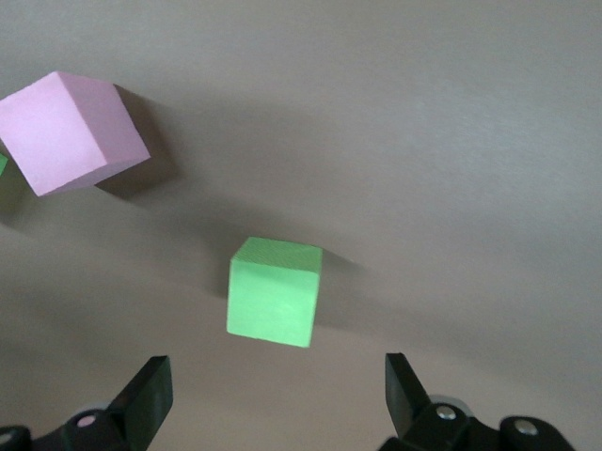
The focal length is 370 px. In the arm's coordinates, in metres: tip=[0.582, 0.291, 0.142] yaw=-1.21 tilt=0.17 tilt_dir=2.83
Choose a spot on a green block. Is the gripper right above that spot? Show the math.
Green block: pixel (272, 291)
Where the gripper would land: (299, 284)
Gap right in the picture ~ -0.019 m
Gap up in the picture ~ -0.007 m
Picture right, in the arm's axes = (cos(yaw), sin(yaw)) = (cos(-1.21), sin(-1.21)) = (0.353, -0.936)
Picture up, in the arm's axes = (-sin(yaw), cos(yaw)) = (0.936, 0.353)
Move = gap right * picture right + gap up * picture up = -0.019 * (0.353, -0.936) + (-0.007) * (0.936, 0.353) = (-0.013, 0.015) m
New position = tip + move = (0.582, 0.291) + (-0.013, 0.015) = (0.569, 0.306) m
Length of the move = sqrt((-0.013)**2 + 0.015**2) = 0.01985 m
Lined up (within 0.02 m)? 0.01985 < 0.02, so yes
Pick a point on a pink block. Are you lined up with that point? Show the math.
Pink block: pixel (71, 132)
Where the gripper would land: (299, 284)
Gap right in the picture ~ -0.147 m
Gap up in the picture ~ 0.101 m
Picture right, in the arm's axes = (cos(yaw), sin(yaw)) = (cos(-1.21), sin(-1.21)) = (0.353, -0.936)
Picture up, in the arm's axes = (-sin(yaw), cos(yaw)) = (0.936, 0.353)
Move = gap right * picture right + gap up * picture up = -0.147 * (0.353, -0.936) + 0.101 * (0.936, 0.353) = (0.043, 0.173) m
New position = tip + move = (0.582, 0.291) + (0.043, 0.173) = (0.625, 0.464) m
Length of the move = sqrt(0.043**2 + 0.173**2) = 0.178 m
Lined up (within 0.02 m)? 0.178 >= 0.02, so no
